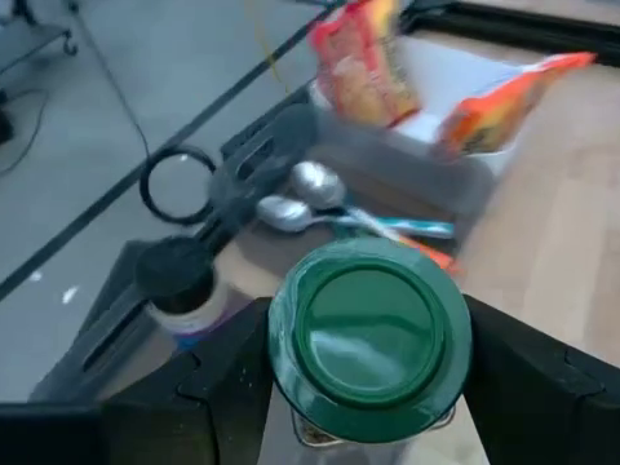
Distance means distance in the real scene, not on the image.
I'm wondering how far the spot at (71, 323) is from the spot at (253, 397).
147.2 centimeters
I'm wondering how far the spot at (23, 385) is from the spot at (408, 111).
132.3 centimeters
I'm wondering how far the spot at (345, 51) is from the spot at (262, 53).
214.9 centimeters
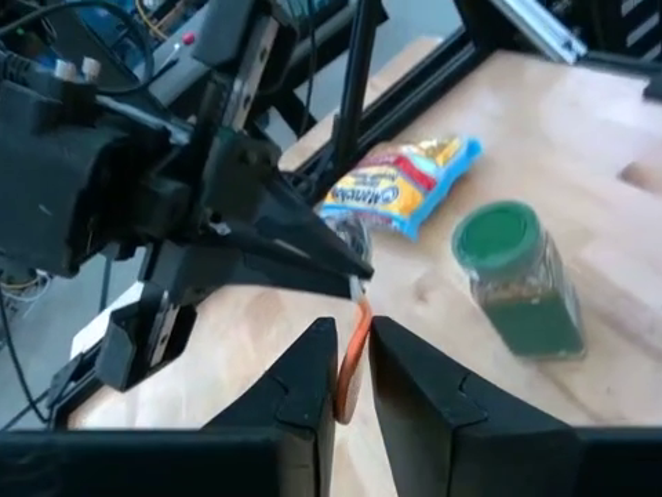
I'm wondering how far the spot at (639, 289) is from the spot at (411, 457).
27.2 centimeters
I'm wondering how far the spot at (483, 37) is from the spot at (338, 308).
36.1 centimeters
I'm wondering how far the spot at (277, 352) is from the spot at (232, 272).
25.5 centimeters
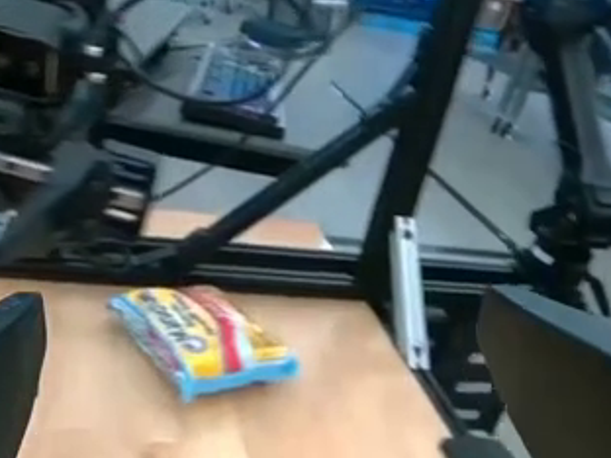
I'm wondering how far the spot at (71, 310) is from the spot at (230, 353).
16.5 centimeters
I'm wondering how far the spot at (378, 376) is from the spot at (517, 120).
478.3 centimeters
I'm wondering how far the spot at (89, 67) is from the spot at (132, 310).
25.7 centimeters
